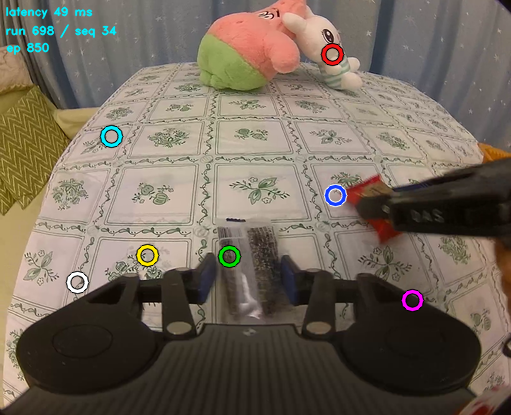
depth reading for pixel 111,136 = 11 in.
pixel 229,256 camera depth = 6 in.
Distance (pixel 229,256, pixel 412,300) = 4 in.
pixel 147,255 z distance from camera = 7 in.
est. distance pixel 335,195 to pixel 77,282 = 10 in.
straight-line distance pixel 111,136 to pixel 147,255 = 8 in.
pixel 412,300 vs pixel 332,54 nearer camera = Pixel 412,300.
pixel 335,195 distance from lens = 9 in.
